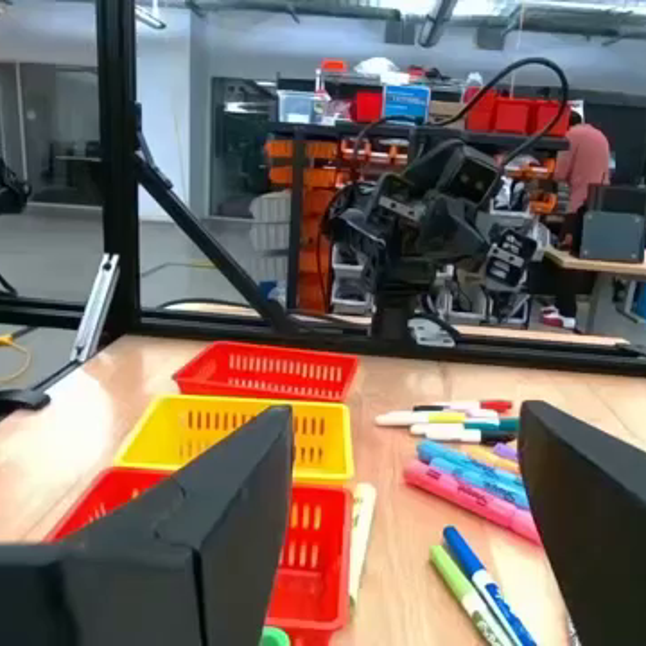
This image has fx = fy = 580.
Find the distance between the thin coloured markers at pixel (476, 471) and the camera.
About 45.7 cm.
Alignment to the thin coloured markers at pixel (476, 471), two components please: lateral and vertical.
9.0 cm to the right / 21.2 cm down.
